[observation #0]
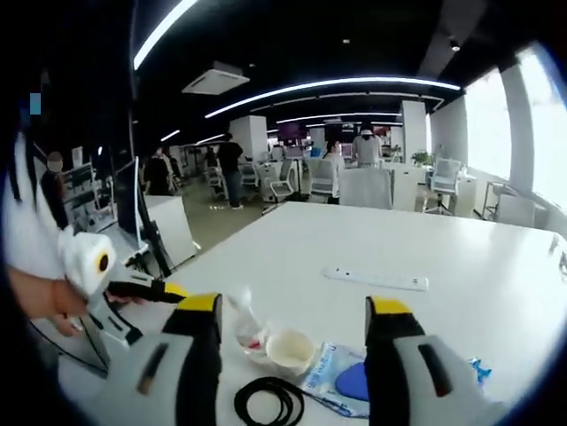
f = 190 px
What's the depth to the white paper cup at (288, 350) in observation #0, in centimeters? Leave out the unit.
22.2
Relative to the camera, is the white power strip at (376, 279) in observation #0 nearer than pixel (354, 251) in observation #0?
yes
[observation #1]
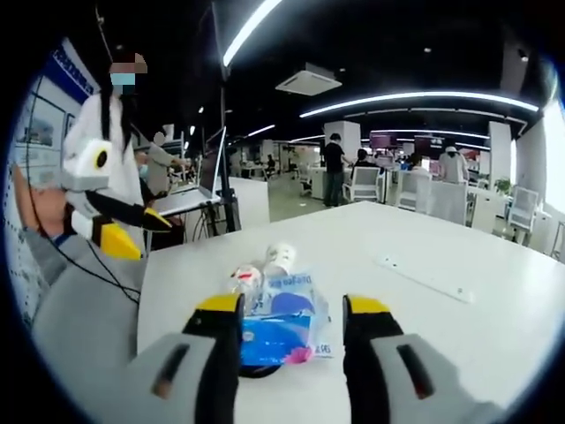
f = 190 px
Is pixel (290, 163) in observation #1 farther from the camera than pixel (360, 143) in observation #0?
yes
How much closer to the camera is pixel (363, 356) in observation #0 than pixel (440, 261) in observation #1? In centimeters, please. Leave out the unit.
15.9
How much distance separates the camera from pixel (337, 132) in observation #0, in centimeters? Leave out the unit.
299.3
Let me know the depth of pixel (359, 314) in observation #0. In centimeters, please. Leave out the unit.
34.9
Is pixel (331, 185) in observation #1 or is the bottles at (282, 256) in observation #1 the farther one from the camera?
pixel (331, 185) in observation #1
